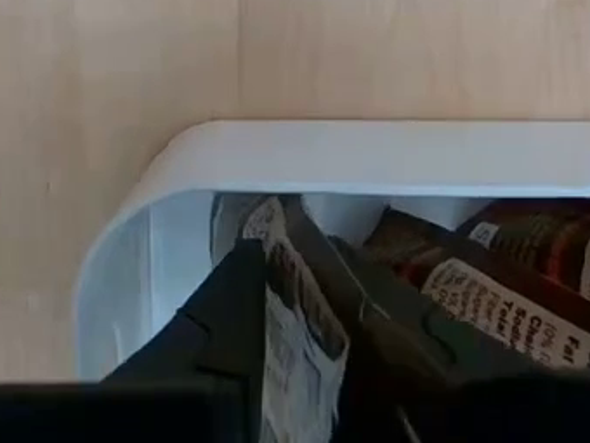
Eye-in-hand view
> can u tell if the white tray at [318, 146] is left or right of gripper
Right
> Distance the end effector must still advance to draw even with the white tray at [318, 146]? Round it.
About 0.04 m
